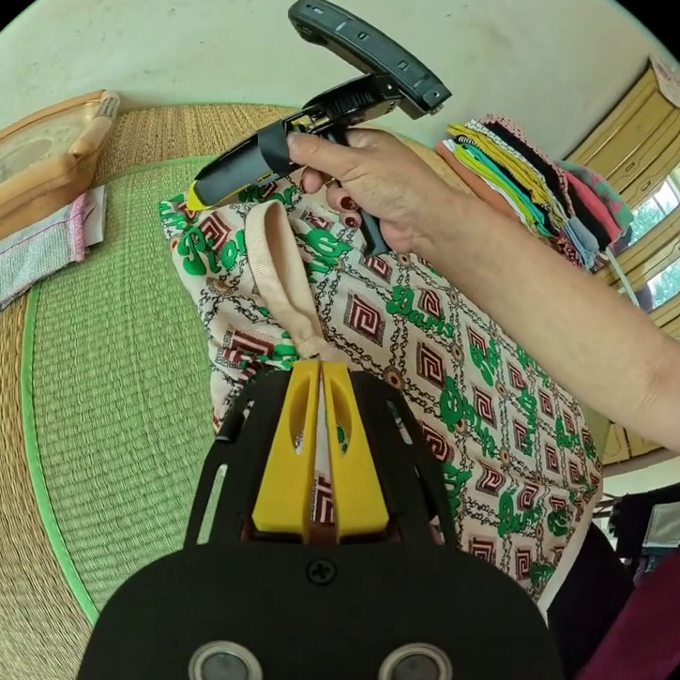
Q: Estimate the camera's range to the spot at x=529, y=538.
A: 256 mm
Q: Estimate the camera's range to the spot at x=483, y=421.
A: 309 mm
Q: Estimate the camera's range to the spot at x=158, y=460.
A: 163 mm
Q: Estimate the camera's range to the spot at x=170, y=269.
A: 246 mm
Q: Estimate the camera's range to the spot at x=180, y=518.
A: 148 mm
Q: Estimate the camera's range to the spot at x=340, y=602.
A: 35 mm
